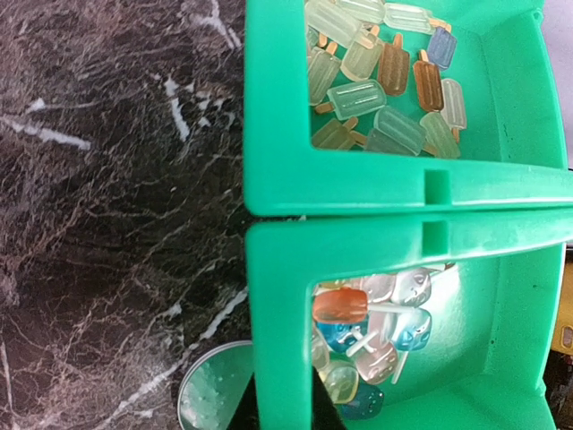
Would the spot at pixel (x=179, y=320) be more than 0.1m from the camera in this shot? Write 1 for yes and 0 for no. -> 1
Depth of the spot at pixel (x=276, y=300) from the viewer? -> Roughly 0.050m
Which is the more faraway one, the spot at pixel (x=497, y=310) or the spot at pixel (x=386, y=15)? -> The spot at pixel (x=497, y=310)
